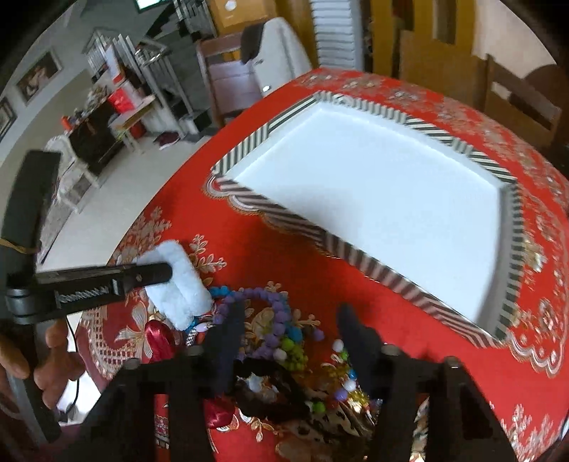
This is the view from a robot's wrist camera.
Between the surface at 279,137 and the surface at 123,316, the one more in the foreground is the surface at 123,316.
The surface at 239,286 has a depth from the camera of 19.2 cm.
The camera is separated from the surface at 171,257 by 18.0 cm.
From the look of it, the surface at 421,342 is 14.3 cm from the camera.
The range from the camera to the surface at 180,206 is 25.5 cm.
